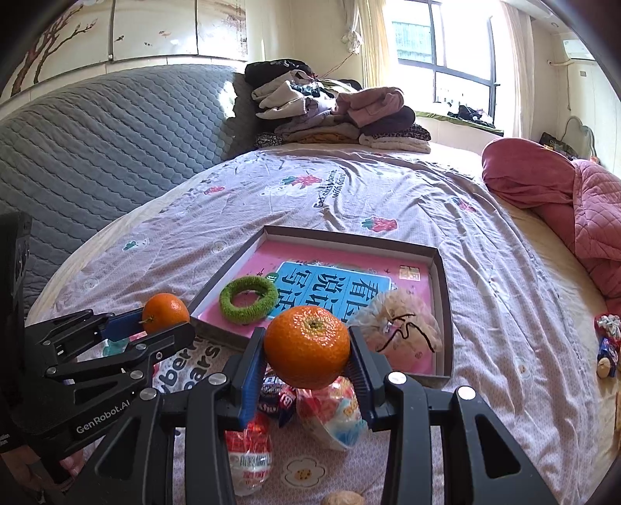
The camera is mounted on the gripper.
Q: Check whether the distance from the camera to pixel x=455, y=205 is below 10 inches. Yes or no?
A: no
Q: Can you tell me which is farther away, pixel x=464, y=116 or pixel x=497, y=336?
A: pixel x=464, y=116
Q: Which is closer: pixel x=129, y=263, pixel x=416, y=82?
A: pixel x=129, y=263
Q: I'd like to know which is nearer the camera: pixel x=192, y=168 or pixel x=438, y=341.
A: pixel x=438, y=341
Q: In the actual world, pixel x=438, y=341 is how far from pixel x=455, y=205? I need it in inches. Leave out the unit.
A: 16.8
